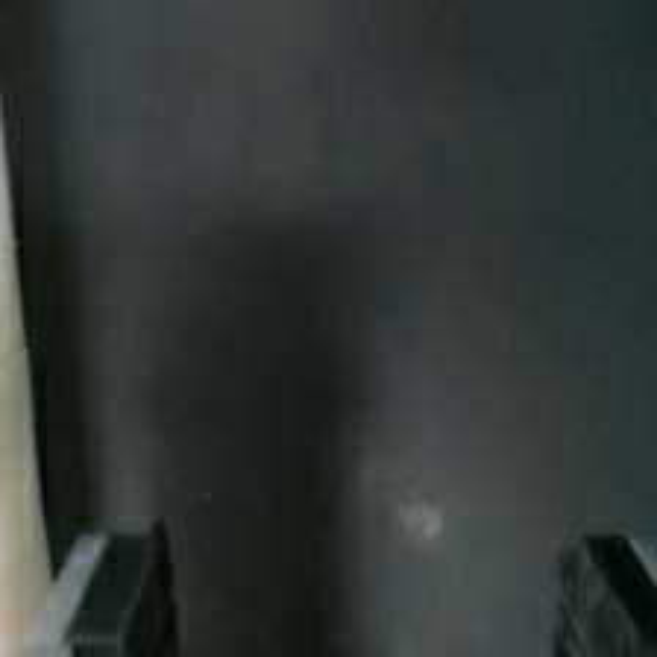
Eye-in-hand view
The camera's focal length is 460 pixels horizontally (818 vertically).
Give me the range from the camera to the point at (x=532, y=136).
~0.136 meters

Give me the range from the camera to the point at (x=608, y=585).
~0.074 meters

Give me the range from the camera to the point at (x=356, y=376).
~0.148 meters

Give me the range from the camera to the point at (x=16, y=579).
~0.141 meters

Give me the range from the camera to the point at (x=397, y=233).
~0.140 meters

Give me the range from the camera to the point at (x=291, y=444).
~0.152 meters

